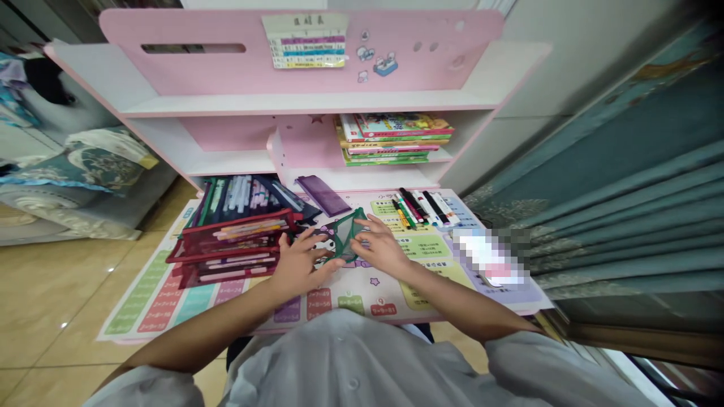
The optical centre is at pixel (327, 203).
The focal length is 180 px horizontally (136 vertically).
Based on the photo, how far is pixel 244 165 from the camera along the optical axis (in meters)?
0.497

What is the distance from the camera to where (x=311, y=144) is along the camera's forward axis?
0.553m

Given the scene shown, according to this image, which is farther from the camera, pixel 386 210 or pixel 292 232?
pixel 386 210

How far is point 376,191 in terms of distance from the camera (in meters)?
0.554

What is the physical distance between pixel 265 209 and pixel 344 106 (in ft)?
1.258

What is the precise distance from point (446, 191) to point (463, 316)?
1.414ft

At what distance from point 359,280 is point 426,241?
0.211 meters

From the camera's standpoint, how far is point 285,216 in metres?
0.416

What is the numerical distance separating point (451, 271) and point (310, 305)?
31.1cm

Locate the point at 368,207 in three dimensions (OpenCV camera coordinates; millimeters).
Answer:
(120, 16, 509)

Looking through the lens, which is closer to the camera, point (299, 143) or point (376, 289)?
point (376, 289)

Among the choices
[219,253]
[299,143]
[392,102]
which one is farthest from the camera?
[299,143]

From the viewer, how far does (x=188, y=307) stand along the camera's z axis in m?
0.327

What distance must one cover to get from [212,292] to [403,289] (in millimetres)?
380

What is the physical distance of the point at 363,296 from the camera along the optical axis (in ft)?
1.122

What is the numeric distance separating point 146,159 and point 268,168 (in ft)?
3.544

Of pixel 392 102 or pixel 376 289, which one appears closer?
pixel 376 289

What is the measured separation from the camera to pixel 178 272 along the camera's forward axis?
368 mm

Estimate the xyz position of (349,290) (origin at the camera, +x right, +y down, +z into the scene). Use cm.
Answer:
(4.5, 23.3, 35.0)

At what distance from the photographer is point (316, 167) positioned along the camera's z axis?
2.043ft

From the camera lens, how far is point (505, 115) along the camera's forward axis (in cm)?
73.9

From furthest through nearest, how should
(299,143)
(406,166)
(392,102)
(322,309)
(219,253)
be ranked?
(406,166) > (299,143) > (392,102) > (219,253) > (322,309)

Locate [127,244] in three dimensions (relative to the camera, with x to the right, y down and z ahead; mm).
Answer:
(-1271, 351, 1114)
